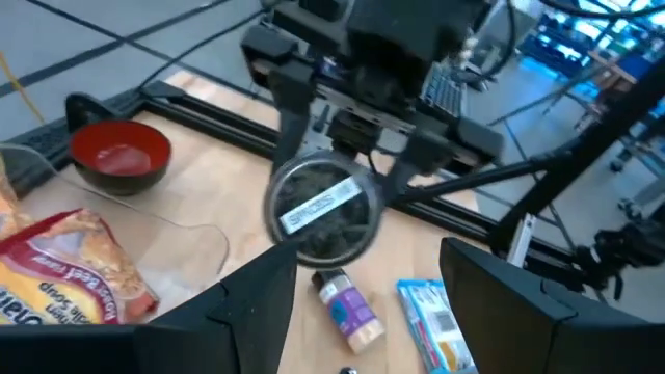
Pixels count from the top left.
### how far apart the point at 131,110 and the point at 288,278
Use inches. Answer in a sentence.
The actual distance between the point at 131,110 and the point at 288,278 is close to 23.1 inches.

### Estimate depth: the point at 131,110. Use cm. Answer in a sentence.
The point at 131,110 sits 55.6 centimeters from the camera.

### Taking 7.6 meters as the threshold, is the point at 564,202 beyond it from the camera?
nope

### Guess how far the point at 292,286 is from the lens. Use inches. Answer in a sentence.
The distance between the lens and the point at 292,286 is 3.8 inches.

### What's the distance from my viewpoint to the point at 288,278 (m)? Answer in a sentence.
The point at 288,278 sits 0.093 meters from the camera.

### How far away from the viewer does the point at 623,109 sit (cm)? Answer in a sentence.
From where the picture was taken, the point at 623,109 is about 49.5 centimeters away.

